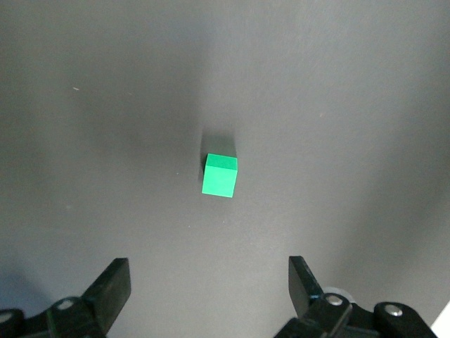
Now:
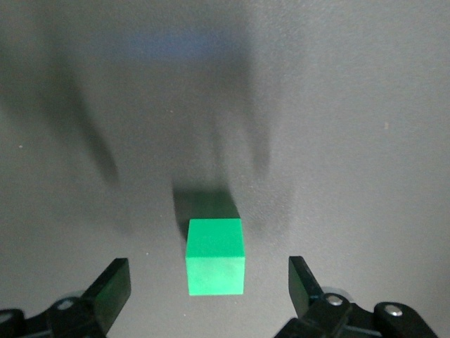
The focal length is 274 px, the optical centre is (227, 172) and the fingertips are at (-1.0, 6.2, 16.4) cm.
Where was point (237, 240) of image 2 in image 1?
[233, 163]
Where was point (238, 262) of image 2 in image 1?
[233, 172]
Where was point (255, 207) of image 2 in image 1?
[246, 150]
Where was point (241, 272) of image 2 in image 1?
[233, 181]
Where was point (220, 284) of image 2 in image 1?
[220, 188]
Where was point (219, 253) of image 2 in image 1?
[223, 167]
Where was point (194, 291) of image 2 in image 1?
[205, 190]
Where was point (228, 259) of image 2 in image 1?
[228, 170]
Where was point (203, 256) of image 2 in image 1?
[214, 166]
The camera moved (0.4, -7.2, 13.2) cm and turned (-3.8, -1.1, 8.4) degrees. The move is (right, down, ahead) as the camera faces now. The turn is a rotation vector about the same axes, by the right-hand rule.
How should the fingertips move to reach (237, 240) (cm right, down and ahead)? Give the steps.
Match in image 1: (233, 163)
Lens distortion: small
Corrected for the turn = (233, 163) rotated by (3.8, 1.1, -8.4) degrees = (236, 144)
Shift in y = 144 − 240 = -96 px
Pixels from centre = 144 − 172 = -28 px
Depth = (focal length × move down − pixels from centre × move ahead) ÷ shift = (274 × (-7.2) − (-28) × 13.2) ÷ (-96) = (-1972.8 − (-369.6)) ÷ (-96) = -1603.2 ÷ (-96) = 16.7 cm
Right of the camera = (x − centre x) × depth ÷ focal length = (237 − 227) × 16.7 ÷ 274 = 0.6 cm
Down from the camera = (y − centre y) × depth ÷ focal length = (240 − 172) × 16.7 ÷ 274 = 4.1 cm
From the fingertips = (right, down, depth) − fingertips = (0.6, 4.1, 16.7) − (-1.0, 6.2, 16.4) = (1.6, -2.1, 0.3) cm
Would the fingertips close on that exact spot? no
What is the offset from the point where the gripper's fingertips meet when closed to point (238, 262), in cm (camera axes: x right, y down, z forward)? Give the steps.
Match in image 1: (233, 172)
Lens distortion: small
Corrected for the turn = (233, 172) rotated by (3.8, 1.1, -8.4) degrees = (237, 153)
Shift in y = 153 − 262 = -109 px
Pixels from centre = 153 − 172 = -19 px
Depth = (focal length × move down − pixels from centre × move ahead) ÷ shift = (274 × (-7.2) − (-19) × 13.2) ÷ (-109) = (-1972.8 − (-250.8)) ÷ (-109) = -1722 ÷ (-109) = 15.8 cm
Right of the camera = (x − centre x) × depth ÷ focal length = (238 − 227) × 15.8 ÷ 274 = 0.6 cm
Down from the camera = (y − centre y) × depth ÷ focal length = (262 − 172) × 15.8 ÷ 274 = 5.2 cm
From the fingertips = (right, down, depth) − fingertips = (0.6, 5.2, 15.8) − (-1.0, 6.2, 16.4) = (1.6, -1.0, -0.6) cm
Would the fingertips close on that exact spot? maybe
